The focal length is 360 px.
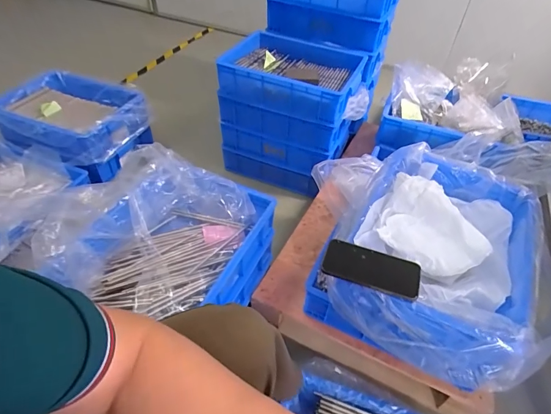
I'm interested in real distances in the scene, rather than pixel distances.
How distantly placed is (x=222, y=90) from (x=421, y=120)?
2.054ft

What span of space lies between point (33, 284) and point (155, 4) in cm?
259.1

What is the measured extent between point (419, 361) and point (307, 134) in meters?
0.724

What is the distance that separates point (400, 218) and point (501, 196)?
27.1 centimetres

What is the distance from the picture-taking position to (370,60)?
3.756 feet

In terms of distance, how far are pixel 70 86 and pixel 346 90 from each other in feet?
3.645

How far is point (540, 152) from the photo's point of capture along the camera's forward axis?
90.3 centimetres

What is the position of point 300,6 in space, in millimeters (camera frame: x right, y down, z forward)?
(81, -636, 1135)

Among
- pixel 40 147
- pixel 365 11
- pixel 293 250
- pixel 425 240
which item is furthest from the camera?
pixel 40 147

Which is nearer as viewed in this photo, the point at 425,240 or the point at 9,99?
the point at 425,240

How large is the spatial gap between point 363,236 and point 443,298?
16.9 cm

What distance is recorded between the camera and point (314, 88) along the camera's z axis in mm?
987

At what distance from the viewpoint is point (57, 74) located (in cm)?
142.3

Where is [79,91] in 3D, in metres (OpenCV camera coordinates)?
(-0.771, -0.456, 1.456)

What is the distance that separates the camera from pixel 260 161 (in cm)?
126.5

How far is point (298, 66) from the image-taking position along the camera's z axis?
45.53 inches

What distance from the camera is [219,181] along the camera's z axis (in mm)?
825

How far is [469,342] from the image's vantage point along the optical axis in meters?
0.540

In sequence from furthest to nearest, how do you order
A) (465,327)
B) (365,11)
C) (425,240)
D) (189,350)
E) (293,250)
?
(365,11) → (293,250) → (425,240) → (465,327) → (189,350)

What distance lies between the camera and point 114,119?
48.74 inches

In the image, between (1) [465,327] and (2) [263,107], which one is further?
(2) [263,107]

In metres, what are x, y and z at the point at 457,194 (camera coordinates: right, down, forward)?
(0.426, -0.028, 0.816)

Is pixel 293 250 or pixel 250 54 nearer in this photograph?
pixel 293 250
